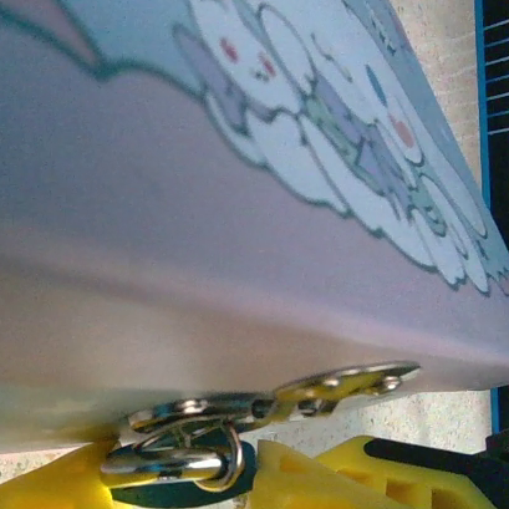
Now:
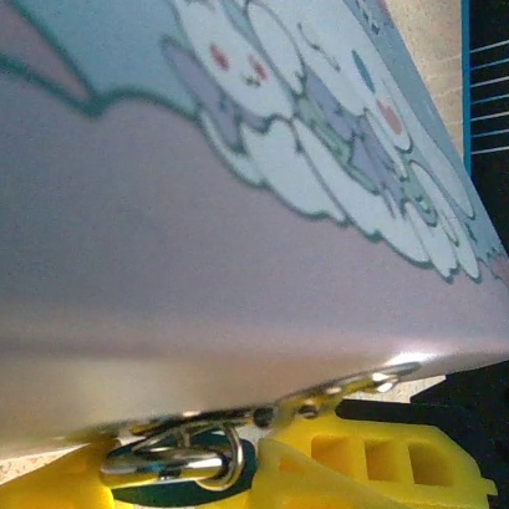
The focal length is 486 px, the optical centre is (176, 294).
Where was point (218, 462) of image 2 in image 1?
moved
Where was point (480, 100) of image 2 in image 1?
[496, 79]
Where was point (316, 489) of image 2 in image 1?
moved
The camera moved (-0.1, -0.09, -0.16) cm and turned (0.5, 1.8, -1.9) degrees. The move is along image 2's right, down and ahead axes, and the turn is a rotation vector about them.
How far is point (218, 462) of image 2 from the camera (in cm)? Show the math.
Same point in image 1: it moved, so can't triangulate
Depth ≈ 7.6 cm
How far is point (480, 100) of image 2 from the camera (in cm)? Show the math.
Same point in image 1: (496, 79)
Lens distortion: too large to triangulate
Depth ≈ 53.4 cm
